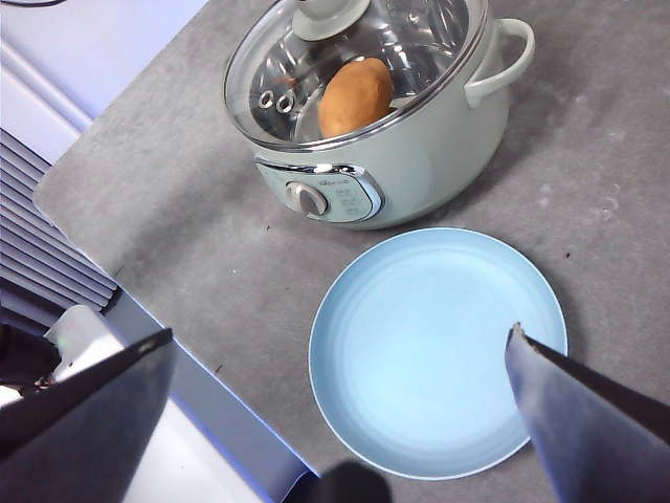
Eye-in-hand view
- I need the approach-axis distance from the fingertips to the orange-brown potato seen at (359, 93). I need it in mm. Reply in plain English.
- Looking down the gripper's axis, the fingertips are behind the orange-brown potato seen at (359, 93) by 333 mm.
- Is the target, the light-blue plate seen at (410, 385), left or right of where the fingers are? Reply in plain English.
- To reach the light-blue plate seen at (410, 385), the hand has to go right.
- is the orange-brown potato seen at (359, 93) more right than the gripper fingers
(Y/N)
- Y
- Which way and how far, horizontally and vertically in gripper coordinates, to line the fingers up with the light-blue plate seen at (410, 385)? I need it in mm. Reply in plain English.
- Aligning the claw with the light-blue plate seen at (410, 385) in the gripper's own frame takes 54 mm to the right and 163 mm down.
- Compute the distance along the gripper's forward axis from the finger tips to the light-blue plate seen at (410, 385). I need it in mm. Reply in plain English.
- Measured along the approach axis, the fingertips are short of the light-blue plate seen at (410, 385) by 195 mm.
